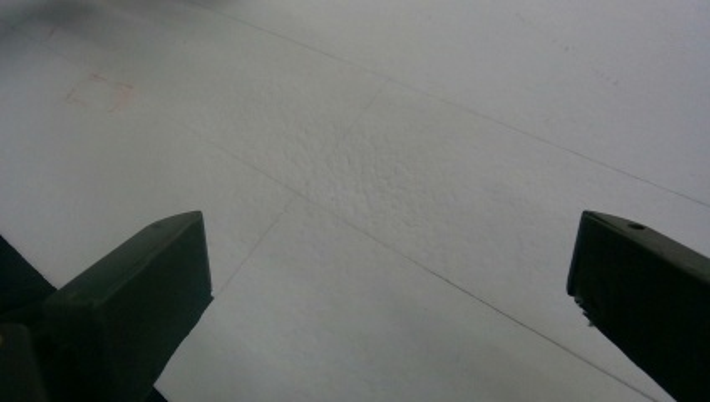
- Give me the depth of the point at (139, 103). No need to be exact. Don't use digits.
- Two hundred forty-one millimetres
- What's the depth of the point at (531, 252) in this frame? No need to be exact. Don't use digits.
- One hundred sixty-nine millimetres
- How far away does the point at (618, 170) sit from the point where this was shot? No need to be exact. Don't use digits.
- One hundred eighty-two millimetres
- How far is it from the point at (618, 170) over to the point at (367, 272)? No need to be exact. Don't use digits.
- One hundred thirty-seven millimetres
